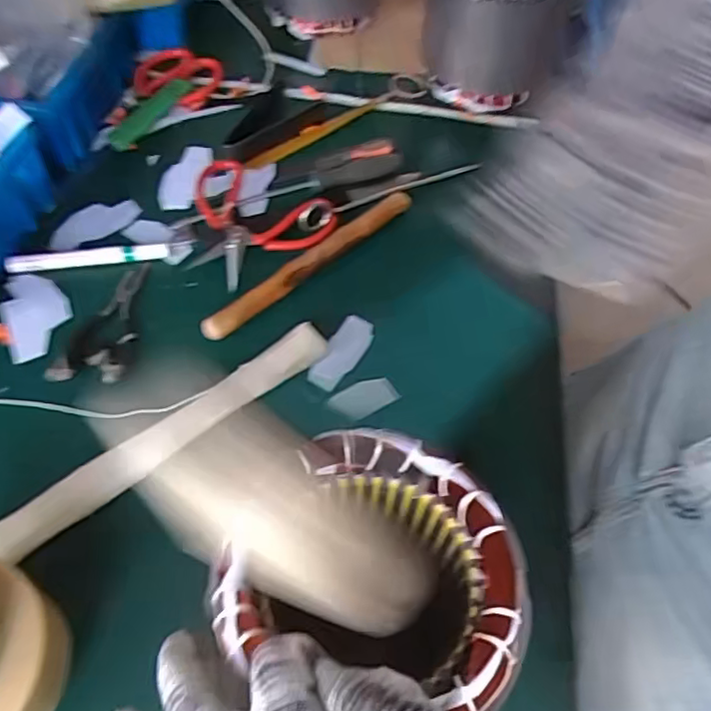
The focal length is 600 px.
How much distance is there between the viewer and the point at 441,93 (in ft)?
2.307

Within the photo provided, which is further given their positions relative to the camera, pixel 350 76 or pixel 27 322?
pixel 350 76

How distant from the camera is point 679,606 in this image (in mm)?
390

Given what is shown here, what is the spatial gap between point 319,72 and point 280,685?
687mm

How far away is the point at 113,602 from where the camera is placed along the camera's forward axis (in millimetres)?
437

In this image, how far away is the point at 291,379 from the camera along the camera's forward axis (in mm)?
507

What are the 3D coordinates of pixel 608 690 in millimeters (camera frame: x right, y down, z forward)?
(192, 254, 455)

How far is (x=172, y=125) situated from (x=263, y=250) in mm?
210

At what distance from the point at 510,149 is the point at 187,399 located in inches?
17.26

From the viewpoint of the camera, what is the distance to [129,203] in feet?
2.007

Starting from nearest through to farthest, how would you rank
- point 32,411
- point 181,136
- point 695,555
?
point 695,555 → point 32,411 → point 181,136

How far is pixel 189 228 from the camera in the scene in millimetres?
587

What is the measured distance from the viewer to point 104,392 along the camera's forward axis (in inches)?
19.37

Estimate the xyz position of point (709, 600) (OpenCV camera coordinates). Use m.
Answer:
(0.218, 0.151, 0.370)

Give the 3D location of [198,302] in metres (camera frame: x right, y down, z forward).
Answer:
(-0.143, -0.049, 0.545)

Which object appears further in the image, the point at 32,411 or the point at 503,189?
the point at 32,411

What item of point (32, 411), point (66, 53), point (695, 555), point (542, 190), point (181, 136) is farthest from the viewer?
point (181, 136)

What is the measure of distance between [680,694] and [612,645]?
6.1cm

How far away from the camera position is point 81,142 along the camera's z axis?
0.619m

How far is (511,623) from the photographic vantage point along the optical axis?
10.22 inches

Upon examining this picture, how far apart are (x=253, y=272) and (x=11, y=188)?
23.2cm

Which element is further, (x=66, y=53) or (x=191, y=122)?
(x=191, y=122)

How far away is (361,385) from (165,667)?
0.967 feet
